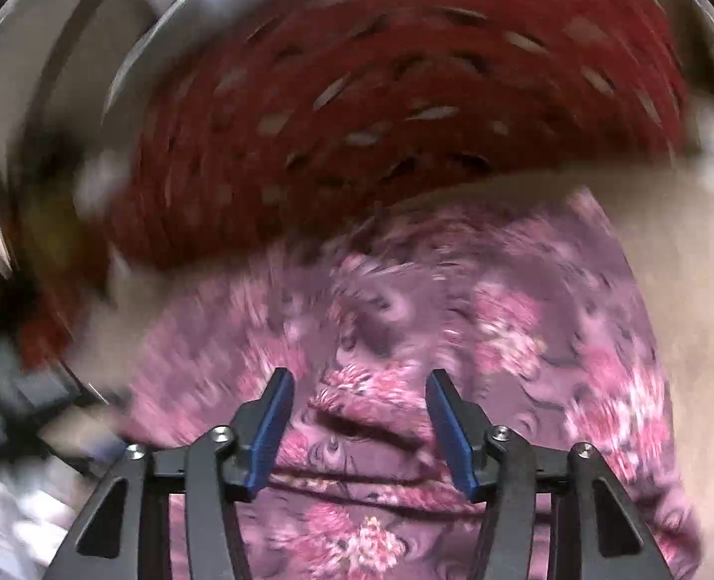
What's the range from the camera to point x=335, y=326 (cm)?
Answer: approximately 20 centimeters
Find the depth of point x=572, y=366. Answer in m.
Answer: approximately 0.12 meters
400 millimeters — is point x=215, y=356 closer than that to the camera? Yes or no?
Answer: yes
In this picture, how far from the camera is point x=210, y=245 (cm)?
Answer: approximately 47 centimeters
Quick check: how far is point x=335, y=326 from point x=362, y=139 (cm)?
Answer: approximately 22 centimeters
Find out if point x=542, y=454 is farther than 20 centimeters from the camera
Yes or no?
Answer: no
